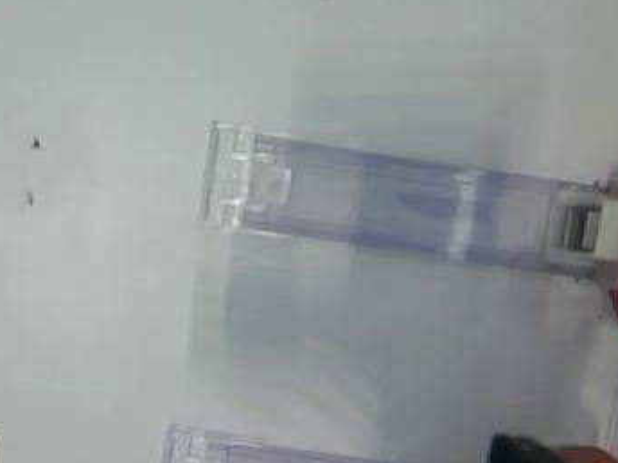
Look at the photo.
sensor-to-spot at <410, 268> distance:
327 mm
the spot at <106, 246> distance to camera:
317 mm
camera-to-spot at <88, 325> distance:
318 mm
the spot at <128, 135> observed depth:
315 mm
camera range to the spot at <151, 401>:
321 mm
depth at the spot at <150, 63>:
314 mm
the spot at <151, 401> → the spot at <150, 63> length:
123 mm
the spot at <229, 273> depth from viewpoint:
321 mm
